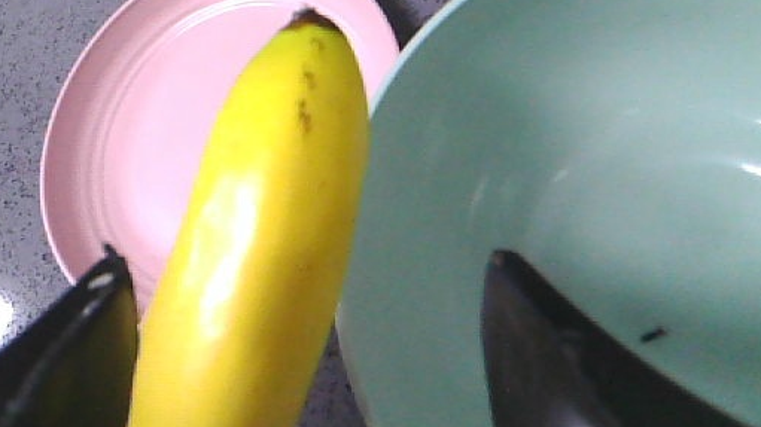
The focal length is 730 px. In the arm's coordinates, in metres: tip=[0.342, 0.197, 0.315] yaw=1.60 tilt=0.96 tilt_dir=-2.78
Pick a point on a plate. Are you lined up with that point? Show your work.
Plate: at (140, 98)
Going straight down, the gripper lands at: (527, 422)
Offset right in the image ~ -0.171 m
Offset up in the image ~ 0.174 m
Image right, in the arm's axes = (cos(yaw), sin(yaw)) = (cos(1.60), sin(1.60)) = (-0.029, 1.000)
Image up, in the arm's axes = (-sin(yaw), cos(yaw)) = (-1.000, -0.029)
Move = offset right * image right + offset up * image up = -0.171 * (-0.029, 1.000) + 0.174 * (-1.000, -0.029) = (-0.169, -0.176) m
Goal = tip + move = (0.342, 0.197) + (-0.169, -0.176) = (0.173, 0.021) m
Length of the move = sqrt((-0.169)**2 + (-0.176)**2) = 0.244 m
Lined up (within 0.02 m)? 0.244 >= 0.02, so no
